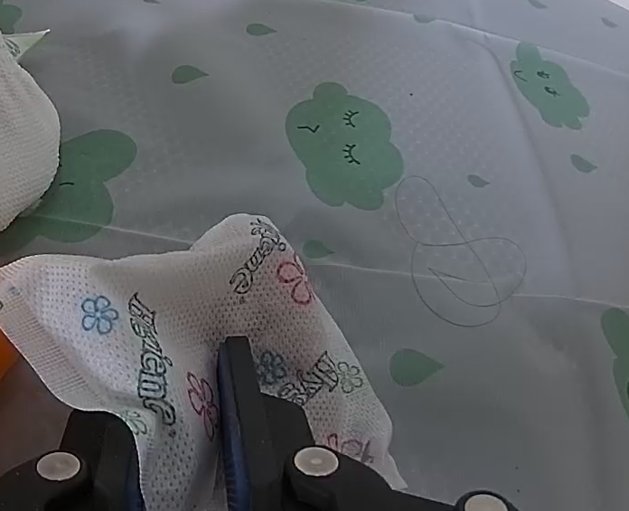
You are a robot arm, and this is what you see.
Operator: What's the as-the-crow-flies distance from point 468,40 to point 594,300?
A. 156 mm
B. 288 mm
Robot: A.
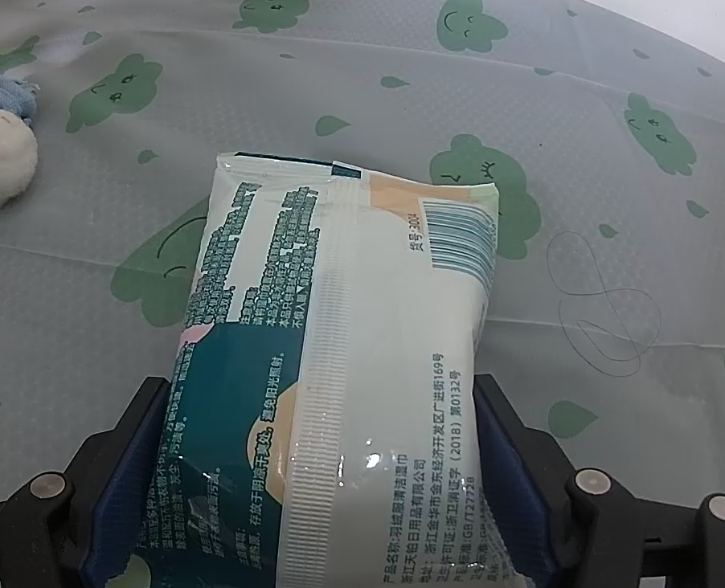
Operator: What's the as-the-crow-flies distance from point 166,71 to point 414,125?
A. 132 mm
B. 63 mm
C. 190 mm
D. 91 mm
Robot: A.
